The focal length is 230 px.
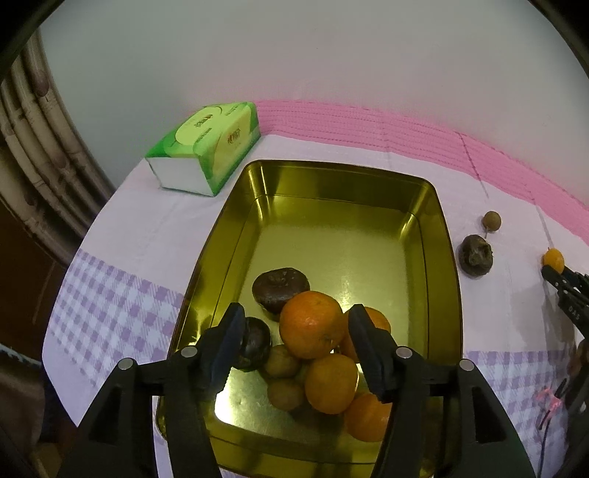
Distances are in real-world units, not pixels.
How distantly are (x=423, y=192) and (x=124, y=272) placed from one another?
1.046 ft

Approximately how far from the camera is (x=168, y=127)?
19.02 inches

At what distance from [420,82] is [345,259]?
35.7cm

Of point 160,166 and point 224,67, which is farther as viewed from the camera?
point 224,67

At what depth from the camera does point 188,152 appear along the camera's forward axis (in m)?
0.202

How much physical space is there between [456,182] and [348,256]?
206 millimetres

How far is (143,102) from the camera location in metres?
0.408

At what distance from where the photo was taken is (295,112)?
347 mm

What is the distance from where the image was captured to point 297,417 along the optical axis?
5.07 inches

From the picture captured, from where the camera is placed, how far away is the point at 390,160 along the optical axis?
0.268 m

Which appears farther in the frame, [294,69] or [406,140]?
[294,69]

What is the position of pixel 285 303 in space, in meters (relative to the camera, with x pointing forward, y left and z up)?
(0.146, 0.006, -0.036)

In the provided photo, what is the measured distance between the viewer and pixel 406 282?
0.178m

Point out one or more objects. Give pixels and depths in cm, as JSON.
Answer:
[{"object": "gold rectangular metal tin", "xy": [235, 227], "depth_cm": 19.3}]

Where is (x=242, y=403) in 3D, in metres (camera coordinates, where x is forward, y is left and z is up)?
(0.135, 0.039, -0.114)

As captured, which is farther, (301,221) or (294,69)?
(294,69)

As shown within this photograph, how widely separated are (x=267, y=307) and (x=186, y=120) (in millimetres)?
269

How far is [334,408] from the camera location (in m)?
0.112
